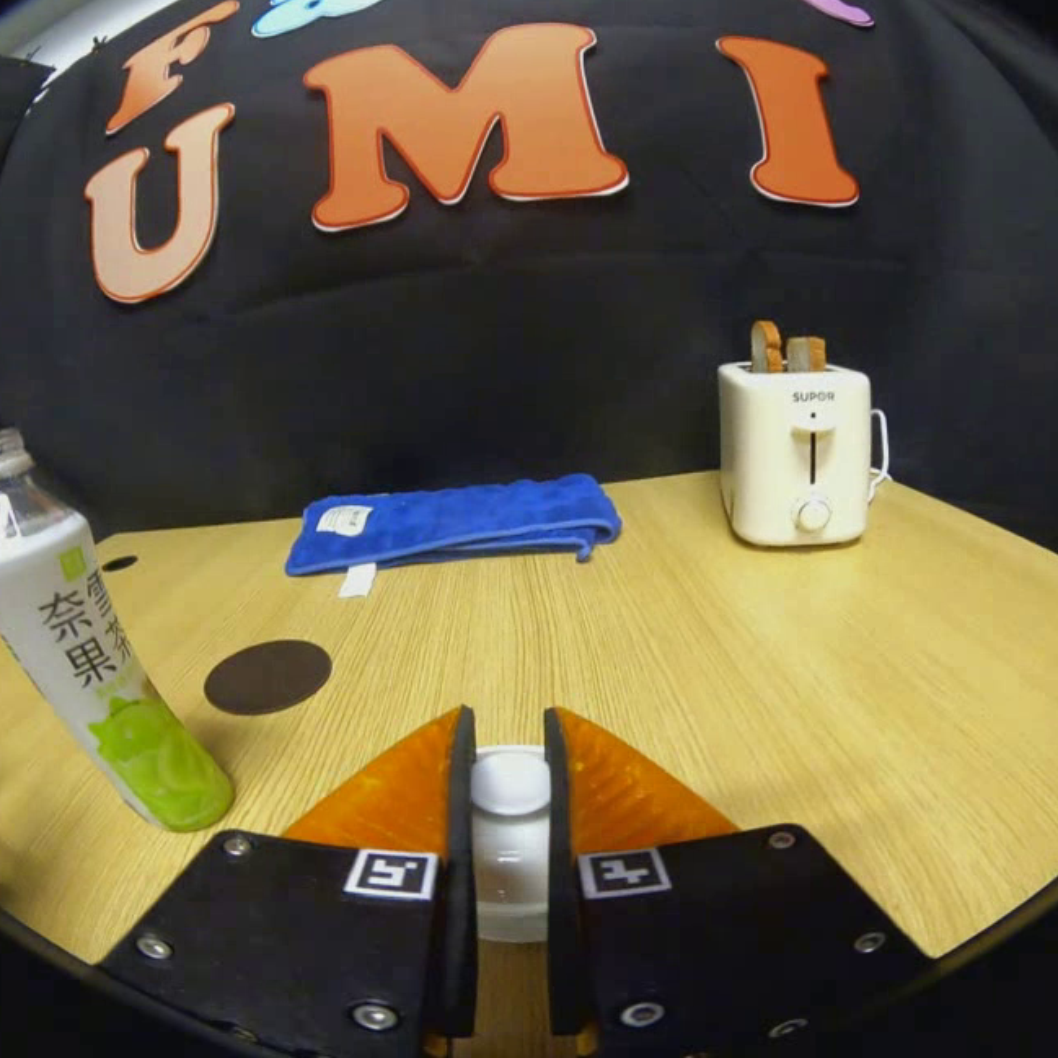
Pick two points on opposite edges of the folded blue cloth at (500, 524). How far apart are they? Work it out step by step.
Real size ≈ 35.6 cm
Edge pixels: (293, 542), (618, 514)
Size in pixels = √((618 − 293)² + (542 − 514)²) = 326 px
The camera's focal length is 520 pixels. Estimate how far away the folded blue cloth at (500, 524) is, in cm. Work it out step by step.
Depth = focal length × real size ÷ size in pixels = 520 × 35.6 ÷ 326 = 56.8 cm
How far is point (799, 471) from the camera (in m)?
0.39
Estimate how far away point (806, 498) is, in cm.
39.1
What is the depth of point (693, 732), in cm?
22.7
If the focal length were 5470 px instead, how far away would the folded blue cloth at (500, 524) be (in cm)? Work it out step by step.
Depth = focal length × real size ÷ size in pixels = 5470 × 35.6 ÷ 326 = 597.3 cm
